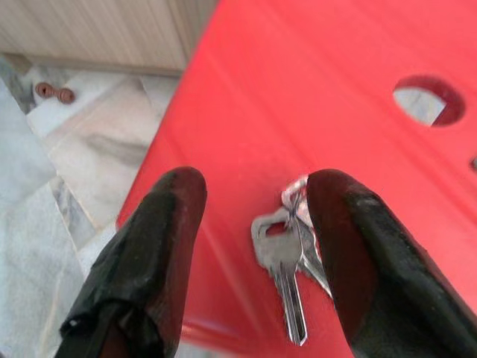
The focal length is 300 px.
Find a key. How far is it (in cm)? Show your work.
Location: (279, 251)
Opposite edges: (272, 214), (293, 341)
Span in the image = sqrt((293 - 272)^2 + (341 - 214)^2) = 129 px
Real span: about 4.7 cm
Depth = focal length * real span / span in the image = 300 * 4.7 / 129 = 10.9 cm
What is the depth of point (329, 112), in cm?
14.4
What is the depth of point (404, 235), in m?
0.06
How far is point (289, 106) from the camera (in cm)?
14.8
